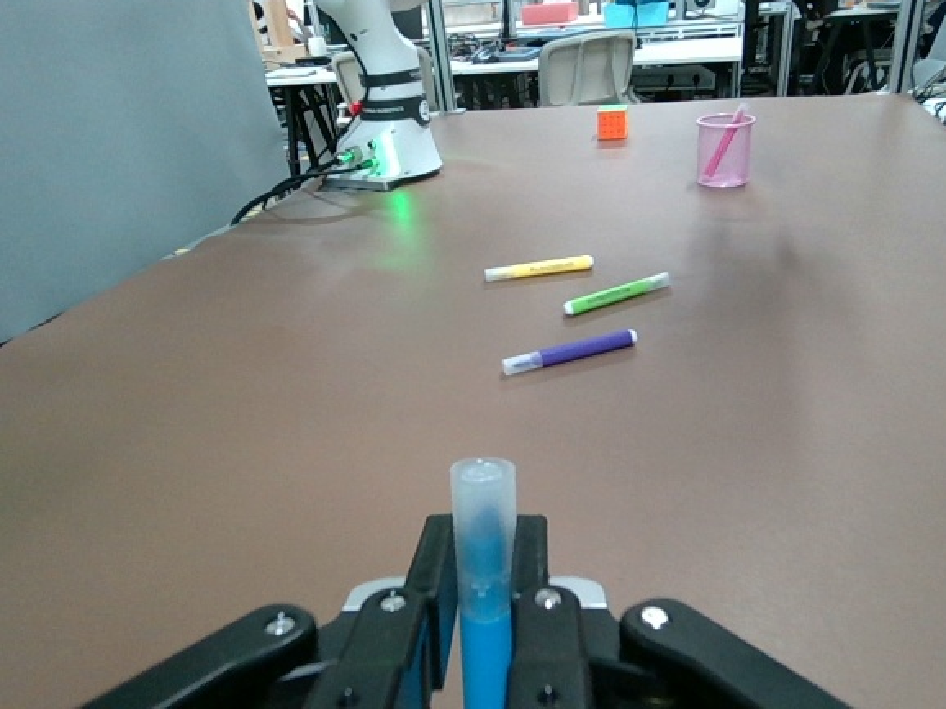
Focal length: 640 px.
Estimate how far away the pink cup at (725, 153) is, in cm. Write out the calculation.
Actual span ≈ 11.8 cm
Endpoints: (725, 113), (725, 187)
Span in the image = 187 - 113 = 74 px
Distance from the camera = focal length * actual span / span in the image = 640 * 11.8 / 74 = 102.1 cm
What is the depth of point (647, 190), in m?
1.033
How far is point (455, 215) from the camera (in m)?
1.007
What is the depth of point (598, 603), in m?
0.149
